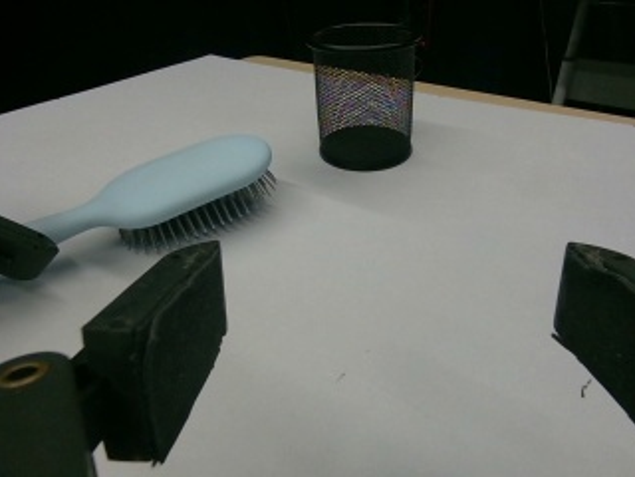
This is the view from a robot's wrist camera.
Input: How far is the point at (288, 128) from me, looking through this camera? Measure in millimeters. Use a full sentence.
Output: From the lens, the point at (288, 128) is about 444 mm away.
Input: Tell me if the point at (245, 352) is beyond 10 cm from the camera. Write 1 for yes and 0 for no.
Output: 1
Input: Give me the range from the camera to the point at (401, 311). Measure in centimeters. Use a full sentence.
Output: The point at (401, 311) has a depth from the camera of 23.0 cm.
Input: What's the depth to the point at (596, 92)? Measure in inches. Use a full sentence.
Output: In camera coordinates, the point at (596, 92) has a depth of 57.0 in.
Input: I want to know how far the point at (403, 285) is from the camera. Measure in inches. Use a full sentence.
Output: In camera coordinates, the point at (403, 285) has a depth of 9.7 in.
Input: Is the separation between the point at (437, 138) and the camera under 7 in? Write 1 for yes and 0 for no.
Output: 0
